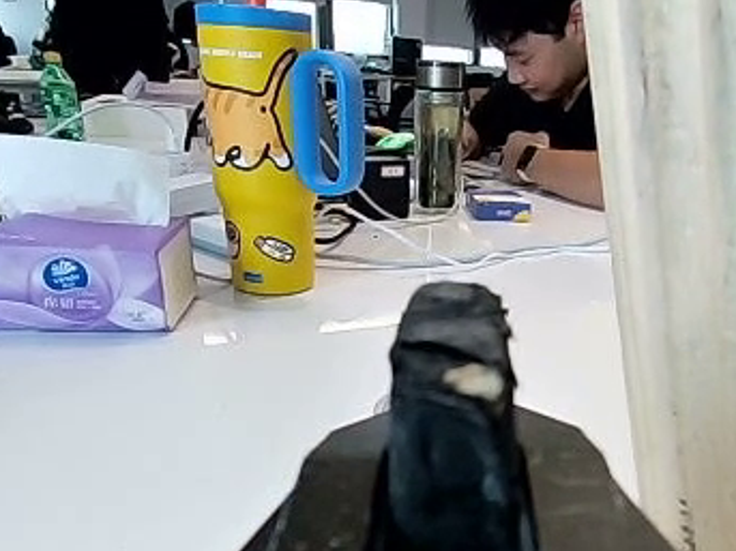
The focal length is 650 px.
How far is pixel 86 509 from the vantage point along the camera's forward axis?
278mm

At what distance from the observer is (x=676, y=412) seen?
0.446 feet

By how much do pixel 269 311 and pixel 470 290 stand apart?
446mm

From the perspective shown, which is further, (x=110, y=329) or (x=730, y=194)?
(x=110, y=329)

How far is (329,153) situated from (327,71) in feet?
0.192

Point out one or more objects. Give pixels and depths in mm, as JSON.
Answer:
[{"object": "standing leg", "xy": [694, 206], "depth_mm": 121}]

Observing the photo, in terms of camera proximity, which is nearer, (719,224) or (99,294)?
(719,224)

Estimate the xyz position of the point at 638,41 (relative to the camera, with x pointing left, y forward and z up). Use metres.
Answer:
(-0.049, 0.121, 0.042)

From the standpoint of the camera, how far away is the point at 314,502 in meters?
0.071

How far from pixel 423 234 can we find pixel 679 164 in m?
0.656

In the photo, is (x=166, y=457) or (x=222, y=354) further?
(x=222, y=354)

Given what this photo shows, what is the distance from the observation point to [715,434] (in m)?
0.130

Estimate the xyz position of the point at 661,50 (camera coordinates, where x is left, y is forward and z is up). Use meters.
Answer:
(-0.053, 0.118, 0.040)

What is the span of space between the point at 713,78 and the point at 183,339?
40.3 cm

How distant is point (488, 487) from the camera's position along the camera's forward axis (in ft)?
0.219

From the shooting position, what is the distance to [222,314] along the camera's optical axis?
20.18 inches

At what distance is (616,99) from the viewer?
0.128 meters

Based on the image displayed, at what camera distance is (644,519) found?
0.063 meters
